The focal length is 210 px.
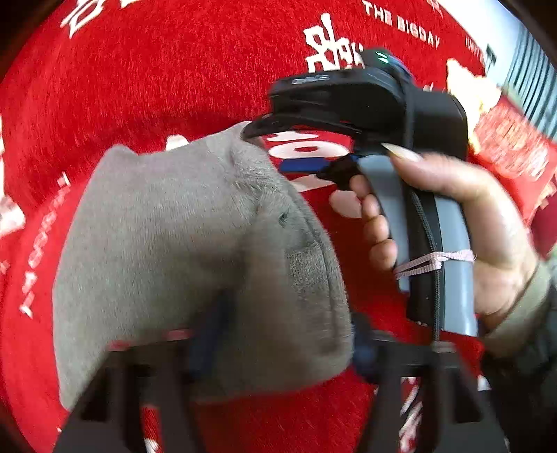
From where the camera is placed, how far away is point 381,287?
6.73 inches

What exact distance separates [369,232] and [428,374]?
7.6 cm

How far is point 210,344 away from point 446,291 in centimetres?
10.6

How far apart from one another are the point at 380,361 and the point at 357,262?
0.419 feet

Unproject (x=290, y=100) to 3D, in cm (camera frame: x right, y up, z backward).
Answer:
(0.6, 8.7, -11.7)

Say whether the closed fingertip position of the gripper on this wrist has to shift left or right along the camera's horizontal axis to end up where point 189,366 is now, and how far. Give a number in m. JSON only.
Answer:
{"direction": "left", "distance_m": 0.032}

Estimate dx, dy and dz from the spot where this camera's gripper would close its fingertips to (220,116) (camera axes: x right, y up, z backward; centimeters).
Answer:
(-9.3, 22.5, -16.0)

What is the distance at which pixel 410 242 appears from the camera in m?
0.092

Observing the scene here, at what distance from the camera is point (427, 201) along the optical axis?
0.288 ft

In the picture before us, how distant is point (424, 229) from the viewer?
0.285ft

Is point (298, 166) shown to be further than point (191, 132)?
No

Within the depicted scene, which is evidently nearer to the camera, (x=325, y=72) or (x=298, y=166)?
(x=325, y=72)

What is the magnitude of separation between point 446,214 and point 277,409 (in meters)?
0.151

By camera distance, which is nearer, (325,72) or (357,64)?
(325,72)

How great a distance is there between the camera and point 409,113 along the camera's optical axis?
7.5 centimetres

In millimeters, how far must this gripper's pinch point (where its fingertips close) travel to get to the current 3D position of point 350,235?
107

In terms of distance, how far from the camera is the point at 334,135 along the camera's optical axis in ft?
1.277

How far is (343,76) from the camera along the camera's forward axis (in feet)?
0.293

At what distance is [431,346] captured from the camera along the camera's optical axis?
0.213ft

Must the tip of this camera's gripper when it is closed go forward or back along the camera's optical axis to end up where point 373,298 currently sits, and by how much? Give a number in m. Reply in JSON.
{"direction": "forward", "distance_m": 0.034}

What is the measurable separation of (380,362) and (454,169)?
92 millimetres

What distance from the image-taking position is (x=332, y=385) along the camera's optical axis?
0.401ft

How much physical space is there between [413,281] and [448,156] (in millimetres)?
66

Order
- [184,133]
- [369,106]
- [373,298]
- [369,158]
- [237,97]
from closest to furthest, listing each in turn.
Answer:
[369,106] → [369,158] → [373,298] → [237,97] → [184,133]

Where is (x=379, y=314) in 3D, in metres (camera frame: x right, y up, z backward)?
(0.082, -0.063, -0.157)

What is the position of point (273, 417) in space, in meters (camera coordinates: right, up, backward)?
(-0.005, -0.117, -0.105)

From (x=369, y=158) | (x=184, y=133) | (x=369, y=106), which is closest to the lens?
(x=369, y=106)
